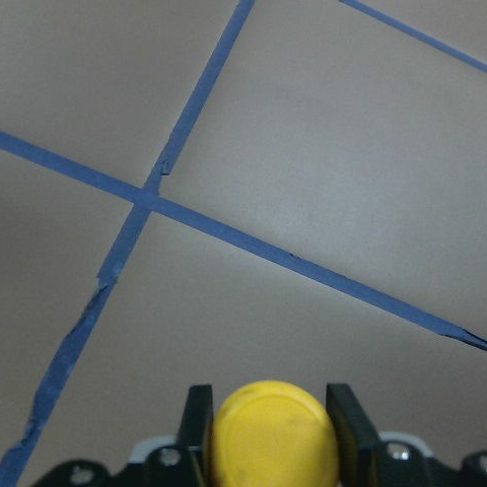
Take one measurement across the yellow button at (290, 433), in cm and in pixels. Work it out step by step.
Real span: about 3.6 cm
Opposite edges: (213, 433), (334, 433)
Span in pixels = 334 - 213 = 121 px
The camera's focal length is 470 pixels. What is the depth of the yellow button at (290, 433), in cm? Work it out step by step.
Distance from the camera = focal length * real span / span in pixels = 470 * 3.6 / 121 = 14.0 cm
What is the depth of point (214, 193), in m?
0.275
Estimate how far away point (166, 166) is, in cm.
27.4
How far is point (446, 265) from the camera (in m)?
0.298
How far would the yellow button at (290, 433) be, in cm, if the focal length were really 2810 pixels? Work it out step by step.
Distance from the camera = focal length * real span / span in pixels = 2810 * 3.6 / 121 = 83.6 cm
